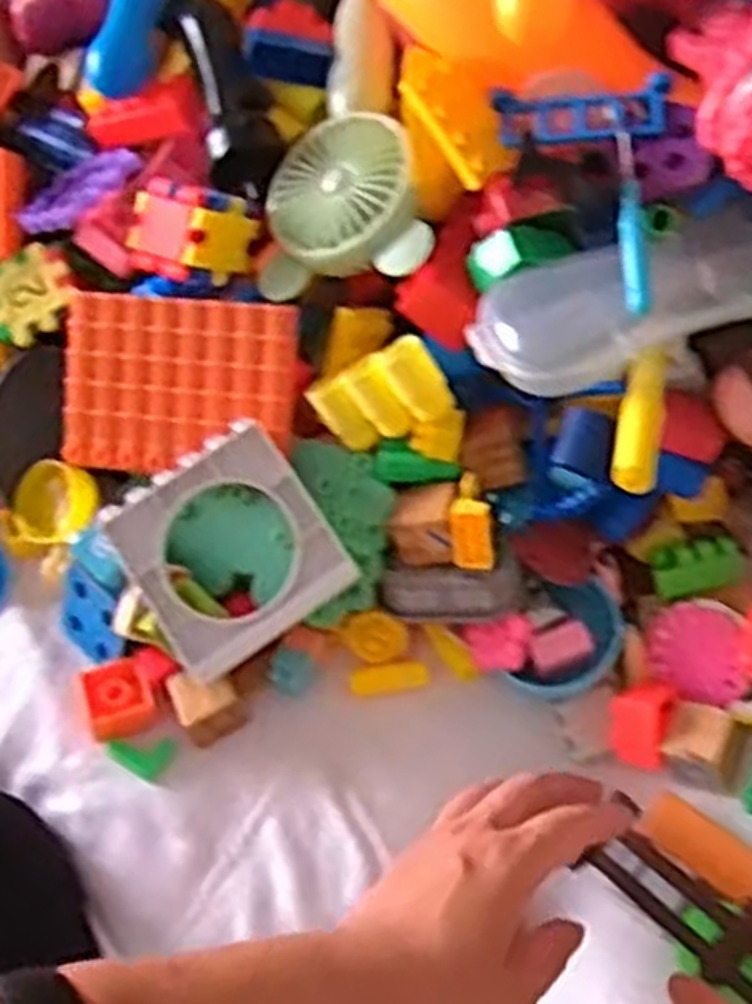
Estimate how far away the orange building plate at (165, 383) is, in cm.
61.9
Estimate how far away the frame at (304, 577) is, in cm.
58.1
